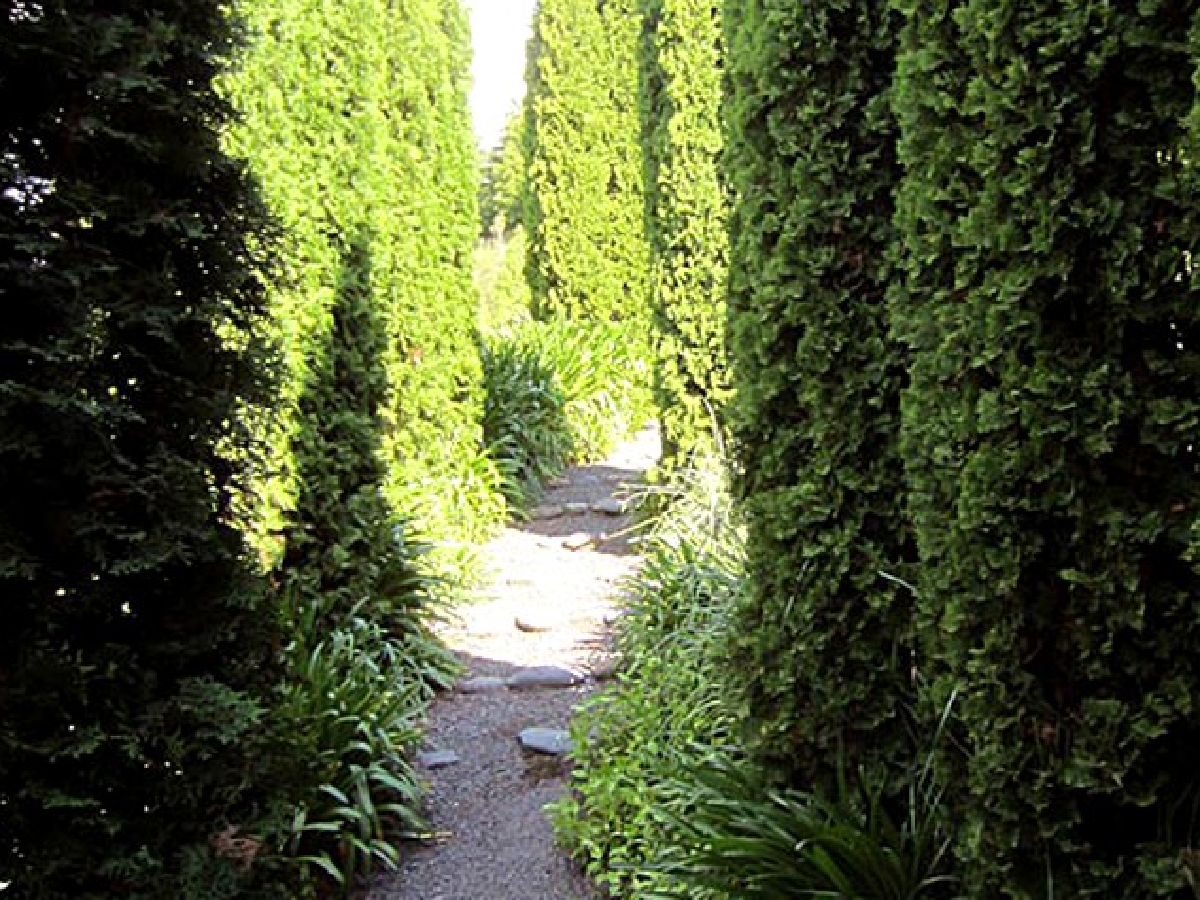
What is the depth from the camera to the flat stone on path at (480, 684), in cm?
528.5
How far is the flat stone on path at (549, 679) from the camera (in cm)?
534.8
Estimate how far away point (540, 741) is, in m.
4.576
